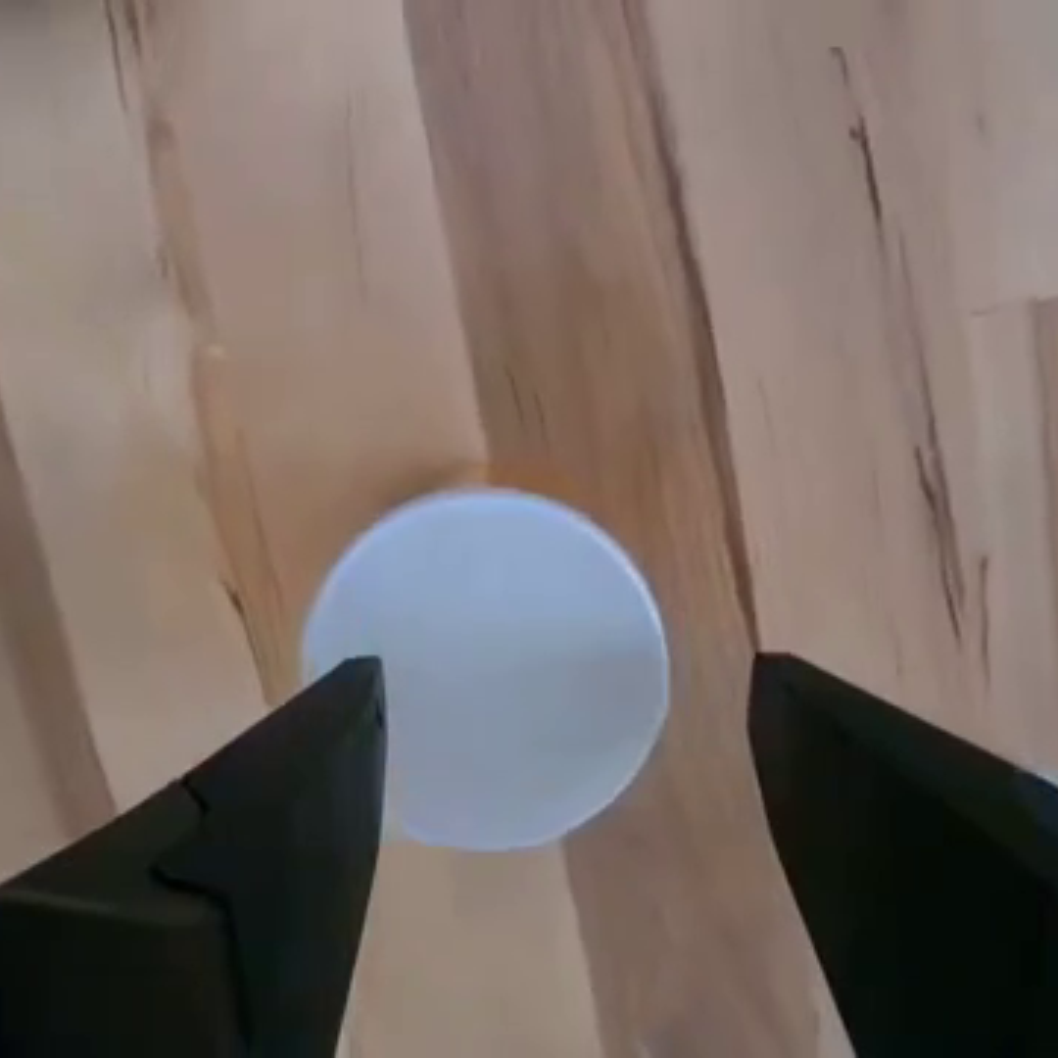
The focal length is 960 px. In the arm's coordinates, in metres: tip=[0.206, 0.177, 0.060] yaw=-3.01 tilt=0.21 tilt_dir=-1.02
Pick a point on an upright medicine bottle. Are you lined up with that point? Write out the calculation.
Upright medicine bottle: at (483, 668)
Going straight down, the gripper lands at: (583, 683)
Gap right in the picture: about -0.012 m
Gap up in the picture: about 0.002 m
Picture right, in the arm's axes = (cos(yaw), sin(yaw)) = (cos(-3.01), sin(-3.01)) = (-0.991, -0.131)
Picture up, in the arm's axes = (-sin(yaw), cos(yaw)) = (0.131, -0.991)
Move = gap right * picture right + gap up * picture up = -0.012 * (-0.991, -0.131) + 0.002 * (0.131, -0.991) = (0.012, 0.000) m
New position = tip + move = (0.206, 0.177) + (0.012, 0.000) = (0.218, 0.177) m
Distance to move = sqrt(0.012^2 + 0.000^2) = 0.012 m
Lined up (within 0.02 m)? 0.012 < 0.02, so yes
